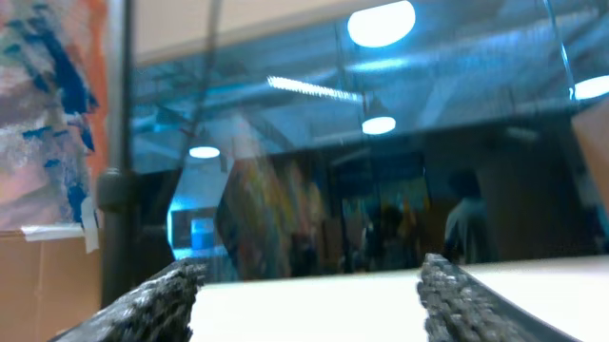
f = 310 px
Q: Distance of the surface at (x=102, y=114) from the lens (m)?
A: Approx. 1.26 meters.
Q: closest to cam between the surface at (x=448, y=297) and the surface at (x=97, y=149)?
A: The surface at (x=448, y=297).
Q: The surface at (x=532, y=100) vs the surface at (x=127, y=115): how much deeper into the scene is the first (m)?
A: Approx. 0.99 meters.
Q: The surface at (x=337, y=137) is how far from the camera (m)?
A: Approx. 1.31 meters.
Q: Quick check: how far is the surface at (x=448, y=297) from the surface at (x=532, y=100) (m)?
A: Approx. 1.50 meters.
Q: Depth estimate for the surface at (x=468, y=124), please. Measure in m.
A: Approx. 1.23 meters.
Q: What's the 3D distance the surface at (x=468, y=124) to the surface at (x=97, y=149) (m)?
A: Approx. 1.48 meters.
